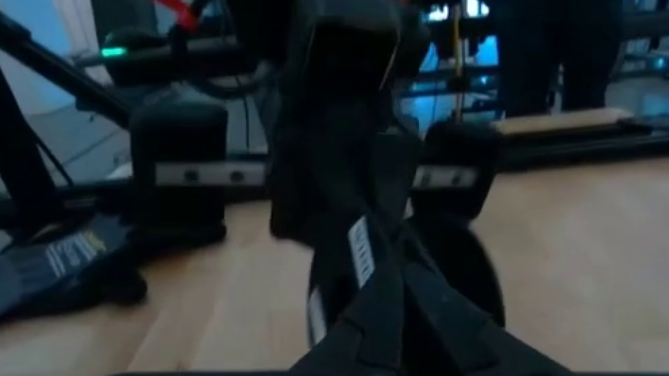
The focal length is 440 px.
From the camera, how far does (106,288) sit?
14.03 inches

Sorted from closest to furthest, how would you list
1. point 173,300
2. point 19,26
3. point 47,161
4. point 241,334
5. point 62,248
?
1. point 241,334
2. point 173,300
3. point 62,248
4. point 19,26
5. point 47,161

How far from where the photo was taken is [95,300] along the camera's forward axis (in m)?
0.356

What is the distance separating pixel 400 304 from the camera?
0.257 ft

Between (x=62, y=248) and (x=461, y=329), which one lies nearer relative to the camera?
(x=461, y=329)

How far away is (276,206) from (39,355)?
0.233 metres

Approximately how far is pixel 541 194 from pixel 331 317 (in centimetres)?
33.5

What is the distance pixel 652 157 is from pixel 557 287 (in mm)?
266

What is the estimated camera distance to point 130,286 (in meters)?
0.355

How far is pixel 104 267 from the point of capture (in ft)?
1.223

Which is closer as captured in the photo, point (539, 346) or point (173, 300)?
point (539, 346)

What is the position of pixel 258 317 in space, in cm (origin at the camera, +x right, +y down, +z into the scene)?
(-5.4, 9.3, 31.6)

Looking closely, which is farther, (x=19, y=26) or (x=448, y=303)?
(x=19, y=26)

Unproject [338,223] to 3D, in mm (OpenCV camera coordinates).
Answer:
(2, 15, 181)

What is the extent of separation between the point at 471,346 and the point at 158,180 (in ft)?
0.563

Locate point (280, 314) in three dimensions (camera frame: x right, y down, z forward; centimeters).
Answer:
(-3.8, 9.0, 31.3)

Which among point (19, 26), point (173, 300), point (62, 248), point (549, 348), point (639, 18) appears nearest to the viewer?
point (549, 348)

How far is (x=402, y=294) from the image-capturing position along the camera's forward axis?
84mm

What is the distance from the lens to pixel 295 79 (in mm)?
212

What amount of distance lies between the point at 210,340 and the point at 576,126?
1.546ft

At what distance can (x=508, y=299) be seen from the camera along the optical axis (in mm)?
293

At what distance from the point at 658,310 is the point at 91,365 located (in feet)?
1.214

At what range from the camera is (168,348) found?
299 mm
